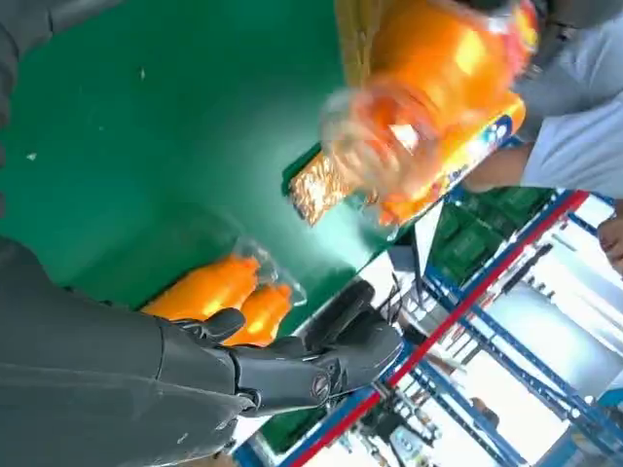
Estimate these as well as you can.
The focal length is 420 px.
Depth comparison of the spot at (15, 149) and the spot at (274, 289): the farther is the spot at (274, 289).
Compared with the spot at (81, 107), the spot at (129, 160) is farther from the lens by 5 cm.
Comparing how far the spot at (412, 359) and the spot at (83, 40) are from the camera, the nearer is the spot at (83, 40).
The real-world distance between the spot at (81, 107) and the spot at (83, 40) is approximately 4 cm.
